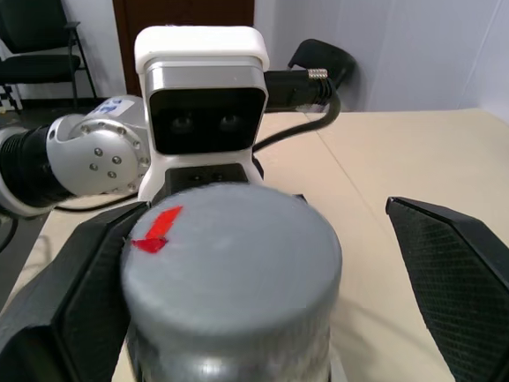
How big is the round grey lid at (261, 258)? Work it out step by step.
Actual span ≈ 4.7 cm
Edge pixels: (121, 282), (339, 245)
Span in the image = √((339 − 121)² + (282 − 245)²) = 221 px
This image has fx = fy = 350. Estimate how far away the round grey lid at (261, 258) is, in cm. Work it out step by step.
Distance = focal length × actual span ÷ span in the image = 350 × 4.7 ÷ 221 = 7.4 cm
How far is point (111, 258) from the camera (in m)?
0.071
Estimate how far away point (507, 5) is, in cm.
75.2
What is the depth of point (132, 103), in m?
0.241
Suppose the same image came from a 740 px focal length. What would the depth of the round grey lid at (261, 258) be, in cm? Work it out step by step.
Distance = focal length × actual span ÷ span in the image = 740 × 4.7 ÷ 221 = 15.7 cm
